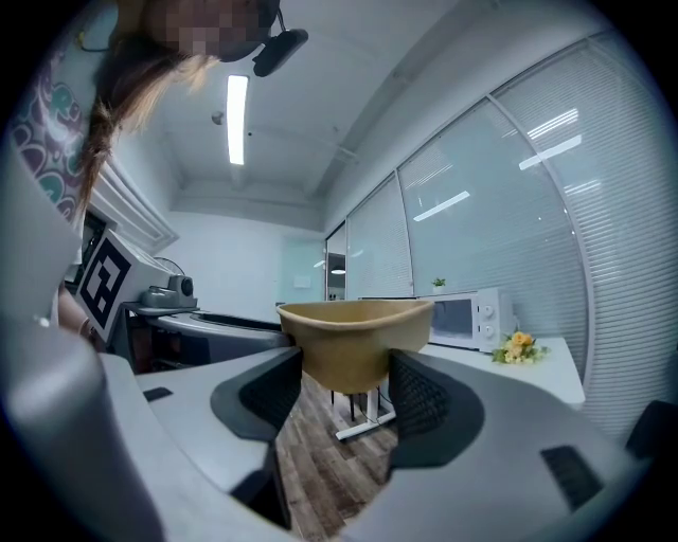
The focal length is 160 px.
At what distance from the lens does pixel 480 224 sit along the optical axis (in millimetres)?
752

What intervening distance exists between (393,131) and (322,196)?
218.0cm

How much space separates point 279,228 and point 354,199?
5.008ft

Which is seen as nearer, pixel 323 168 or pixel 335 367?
pixel 335 367

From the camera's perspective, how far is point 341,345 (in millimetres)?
90

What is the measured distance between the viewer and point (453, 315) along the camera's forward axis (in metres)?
0.74

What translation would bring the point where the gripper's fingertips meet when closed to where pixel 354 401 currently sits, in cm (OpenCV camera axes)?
(12.2, 125.8, 123.9)

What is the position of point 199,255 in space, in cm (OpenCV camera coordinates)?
(-242.2, -27.0, 216.7)

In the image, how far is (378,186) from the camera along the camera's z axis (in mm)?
1693

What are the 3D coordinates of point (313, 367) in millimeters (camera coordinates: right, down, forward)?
(-20, 64, 97)

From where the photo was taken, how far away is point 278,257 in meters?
2.72

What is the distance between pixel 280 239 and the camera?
2.80 metres

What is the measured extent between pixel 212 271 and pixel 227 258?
0.33m

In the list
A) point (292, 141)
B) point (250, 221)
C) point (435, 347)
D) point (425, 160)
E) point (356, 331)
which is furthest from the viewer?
point (250, 221)

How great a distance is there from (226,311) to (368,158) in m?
3.15

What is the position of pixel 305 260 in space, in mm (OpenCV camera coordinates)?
(-692, -198, 2915)

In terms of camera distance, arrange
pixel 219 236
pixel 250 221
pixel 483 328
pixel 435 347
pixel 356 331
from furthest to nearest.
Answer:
pixel 250 221 → pixel 219 236 → pixel 435 347 → pixel 483 328 → pixel 356 331

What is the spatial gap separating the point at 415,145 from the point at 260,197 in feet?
9.25

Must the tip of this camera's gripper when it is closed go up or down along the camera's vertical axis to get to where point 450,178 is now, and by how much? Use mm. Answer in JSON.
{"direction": "up", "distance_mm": 723}

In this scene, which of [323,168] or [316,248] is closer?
[323,168]

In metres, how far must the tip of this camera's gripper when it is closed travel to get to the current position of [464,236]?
1.10

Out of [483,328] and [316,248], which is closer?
[483,328]

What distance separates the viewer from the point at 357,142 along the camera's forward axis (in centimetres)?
213.1

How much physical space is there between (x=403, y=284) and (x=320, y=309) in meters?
1.24

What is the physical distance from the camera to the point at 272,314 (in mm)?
2493

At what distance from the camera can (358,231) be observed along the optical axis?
6.671 feet

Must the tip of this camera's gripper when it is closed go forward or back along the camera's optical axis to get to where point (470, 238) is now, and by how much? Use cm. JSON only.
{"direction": "forward", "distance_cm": 70.2}
